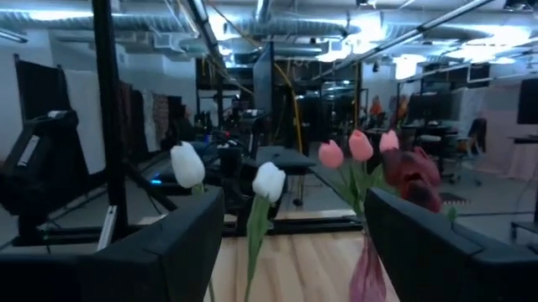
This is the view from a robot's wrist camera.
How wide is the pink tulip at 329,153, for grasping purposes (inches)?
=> Just about 1.6 in.
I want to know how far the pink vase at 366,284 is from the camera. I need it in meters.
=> About 0.506 m.
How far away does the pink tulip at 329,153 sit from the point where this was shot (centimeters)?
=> About 45.6 cm.
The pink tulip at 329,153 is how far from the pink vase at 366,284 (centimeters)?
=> Straight line: 26.2 cm.
